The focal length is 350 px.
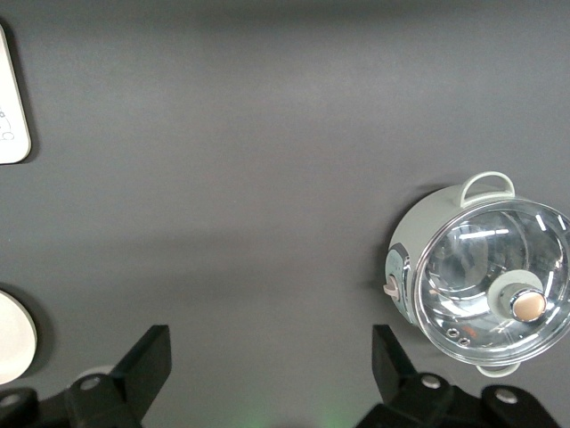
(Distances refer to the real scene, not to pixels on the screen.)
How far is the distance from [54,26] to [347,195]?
52.0 cm

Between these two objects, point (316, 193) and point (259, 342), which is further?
point (259, 342)

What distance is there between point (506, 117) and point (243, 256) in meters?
0.48

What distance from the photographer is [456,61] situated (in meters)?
0.53

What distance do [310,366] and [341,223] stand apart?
28.1 cm

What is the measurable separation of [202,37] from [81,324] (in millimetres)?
538

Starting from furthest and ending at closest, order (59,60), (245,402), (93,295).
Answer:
(245,402), (93,295), (59,60)

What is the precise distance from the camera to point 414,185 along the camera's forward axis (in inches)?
22.41

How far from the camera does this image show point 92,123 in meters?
0.55

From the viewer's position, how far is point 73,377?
64.5 cm

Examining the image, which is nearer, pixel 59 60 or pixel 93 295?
pixel 59 60

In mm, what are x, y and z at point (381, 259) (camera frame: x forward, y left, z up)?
(598, -164, -77)

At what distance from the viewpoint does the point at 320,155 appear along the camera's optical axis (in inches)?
21.96

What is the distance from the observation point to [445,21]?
0.52 meters

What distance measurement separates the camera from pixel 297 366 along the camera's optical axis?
25.32 inches

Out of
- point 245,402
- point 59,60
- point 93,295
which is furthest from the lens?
point 245,402

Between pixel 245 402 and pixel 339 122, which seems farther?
pixel 245 402

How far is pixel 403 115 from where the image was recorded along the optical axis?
0.55 m

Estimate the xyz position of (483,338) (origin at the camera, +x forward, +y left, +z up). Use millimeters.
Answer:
(498, -285, -179)

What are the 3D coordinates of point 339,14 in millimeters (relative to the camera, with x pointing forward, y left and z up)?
(512, -79, 300)

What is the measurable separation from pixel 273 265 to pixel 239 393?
270mm

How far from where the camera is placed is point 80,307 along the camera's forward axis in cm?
61.4

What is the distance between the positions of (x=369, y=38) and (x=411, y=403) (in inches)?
21.22
